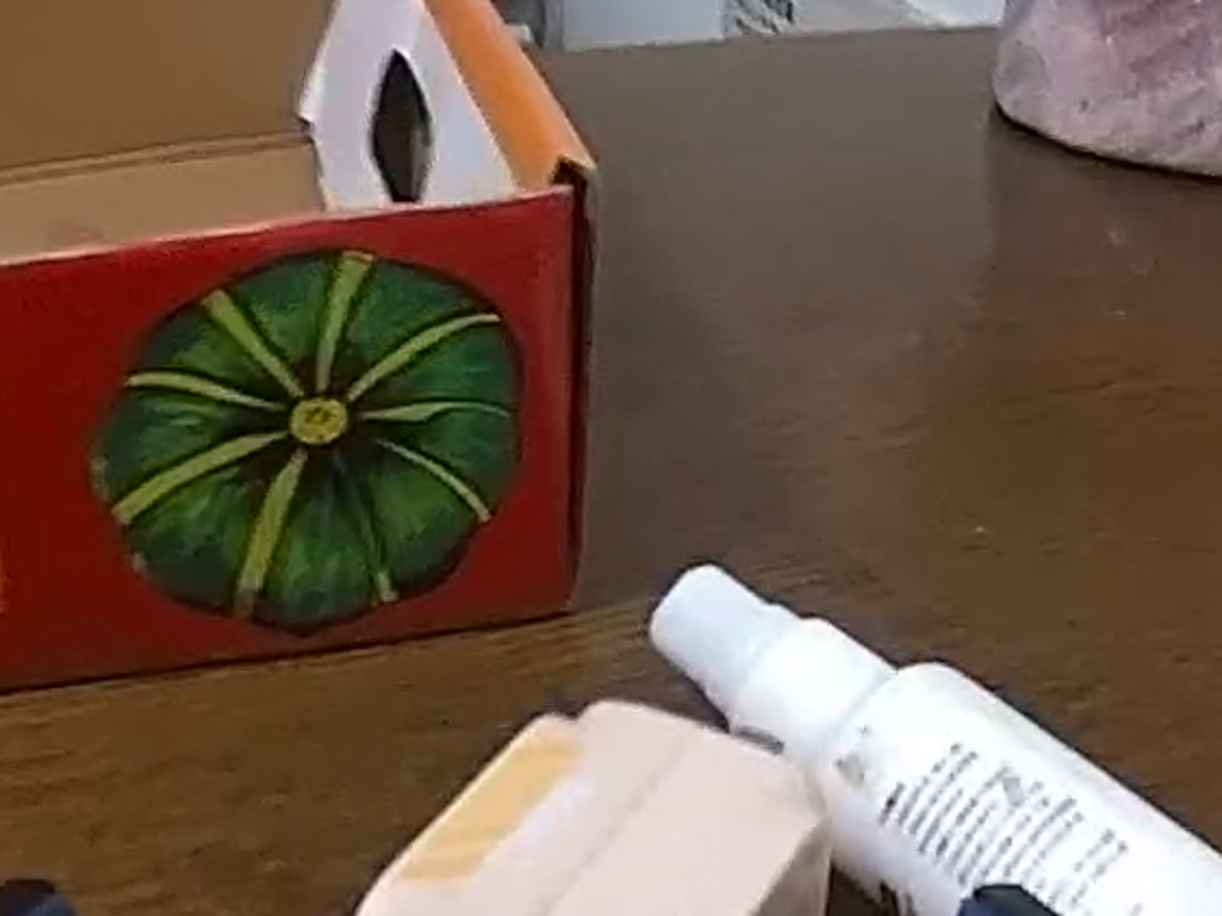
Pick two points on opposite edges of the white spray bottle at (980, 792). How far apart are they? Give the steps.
Real span ≈ 2.8 cm
Opposite edges: (897, 912), (1031, 720)
Span in pixels = √((1031 - 897)² + (912 - 720)²) = 234 px
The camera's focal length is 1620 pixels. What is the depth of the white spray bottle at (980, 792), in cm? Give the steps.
Depth = focal length · real span / span in pixels = 1620 · 2.8 / 234 = 19.4 cm
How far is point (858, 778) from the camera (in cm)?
18.9
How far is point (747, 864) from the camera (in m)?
0.153
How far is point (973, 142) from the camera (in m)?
0.435
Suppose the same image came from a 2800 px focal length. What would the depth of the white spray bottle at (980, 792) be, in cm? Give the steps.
Depth = focal length · real span / span in pixels = 2800 · 2.8 / 234 = 33.5 cm
